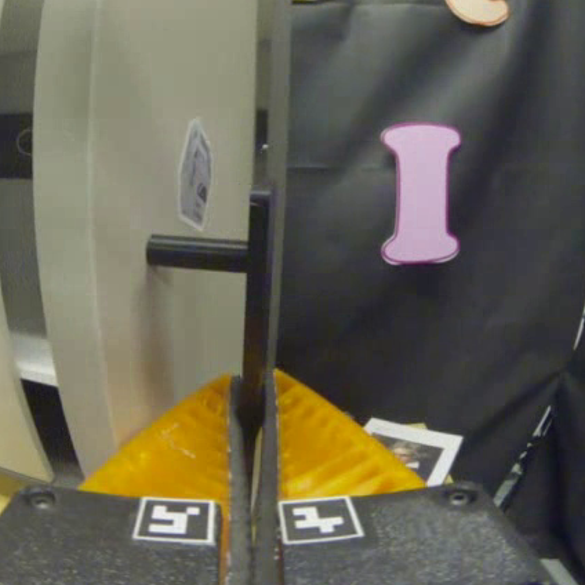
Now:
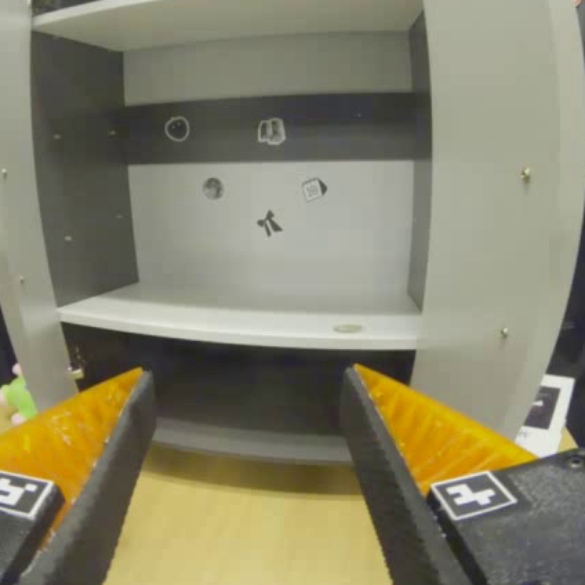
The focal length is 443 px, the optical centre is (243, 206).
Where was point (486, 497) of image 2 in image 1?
on the gripper
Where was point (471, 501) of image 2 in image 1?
on the gripper
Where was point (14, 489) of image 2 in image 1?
on the gripper
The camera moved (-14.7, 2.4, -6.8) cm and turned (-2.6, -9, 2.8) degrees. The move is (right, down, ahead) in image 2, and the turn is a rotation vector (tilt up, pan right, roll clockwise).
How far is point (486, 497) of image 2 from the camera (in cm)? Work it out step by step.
Match in image 1: it moves with the camera, so can't triangulate
Depth: about 6.0 cm
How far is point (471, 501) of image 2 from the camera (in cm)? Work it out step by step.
Match in image 1: it moves with the camera, so can't triangulate
Depth: about 6.0 cm
